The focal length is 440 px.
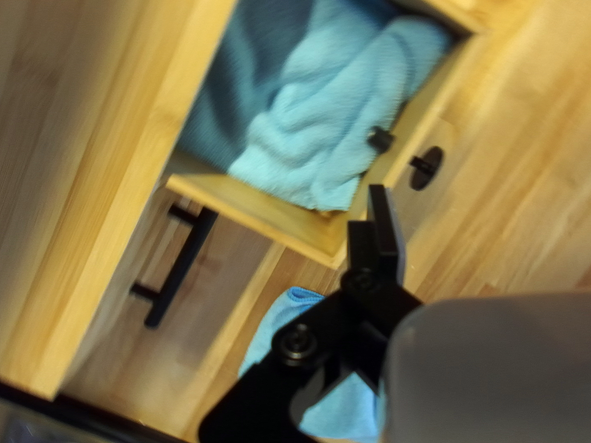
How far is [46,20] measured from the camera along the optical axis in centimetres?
20.7

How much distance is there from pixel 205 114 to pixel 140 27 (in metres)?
0.072

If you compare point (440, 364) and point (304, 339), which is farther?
point (304, 339)

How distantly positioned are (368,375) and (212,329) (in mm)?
376

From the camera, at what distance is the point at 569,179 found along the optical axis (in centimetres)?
37.7

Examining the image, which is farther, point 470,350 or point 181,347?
point 181,347

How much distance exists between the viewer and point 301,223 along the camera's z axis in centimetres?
27.3

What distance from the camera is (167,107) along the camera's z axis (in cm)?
21.7

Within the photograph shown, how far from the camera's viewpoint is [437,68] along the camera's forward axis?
0.236 metres

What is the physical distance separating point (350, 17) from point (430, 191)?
0.192 m

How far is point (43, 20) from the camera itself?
0.207 metres

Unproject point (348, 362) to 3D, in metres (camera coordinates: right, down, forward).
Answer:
(0.013, 0.033, 0.102)

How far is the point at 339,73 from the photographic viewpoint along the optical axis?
0.257 m

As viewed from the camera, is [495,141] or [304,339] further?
[495,141]

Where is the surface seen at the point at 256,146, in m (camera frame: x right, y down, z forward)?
(-0.024, -0.048, 0.276)

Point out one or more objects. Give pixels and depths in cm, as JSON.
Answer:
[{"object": "black bar handle", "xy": [184, 268], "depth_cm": 33.6}]

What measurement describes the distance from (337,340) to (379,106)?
0.187 m

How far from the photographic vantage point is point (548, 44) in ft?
1.112
